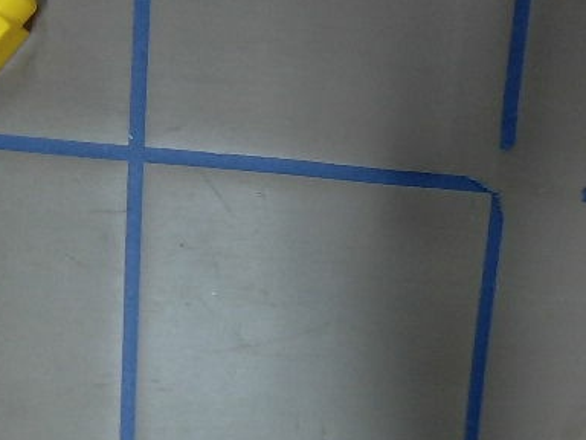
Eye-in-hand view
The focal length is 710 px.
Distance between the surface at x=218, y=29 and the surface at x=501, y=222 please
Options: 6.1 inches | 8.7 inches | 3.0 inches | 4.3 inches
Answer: 8.7 inches
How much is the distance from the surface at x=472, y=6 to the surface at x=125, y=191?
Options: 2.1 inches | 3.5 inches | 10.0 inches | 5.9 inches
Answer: 10.0 inches
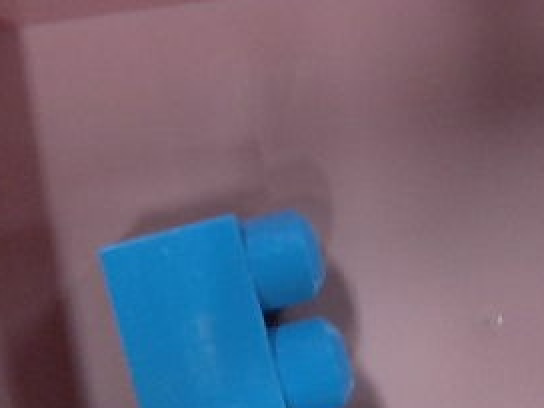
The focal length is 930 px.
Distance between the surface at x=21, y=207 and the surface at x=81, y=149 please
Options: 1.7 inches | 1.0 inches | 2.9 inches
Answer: 1.0 inches
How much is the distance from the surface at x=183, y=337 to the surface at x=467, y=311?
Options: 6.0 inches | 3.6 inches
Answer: 3.6 inches
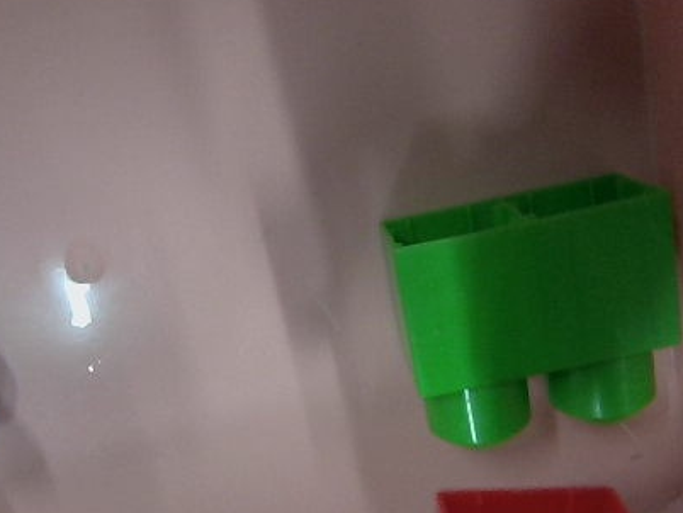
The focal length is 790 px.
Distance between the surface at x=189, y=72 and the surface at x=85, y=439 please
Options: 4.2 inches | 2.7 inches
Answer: 4.2 inches
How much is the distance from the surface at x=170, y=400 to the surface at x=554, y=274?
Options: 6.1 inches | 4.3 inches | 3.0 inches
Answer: 4.3 inches
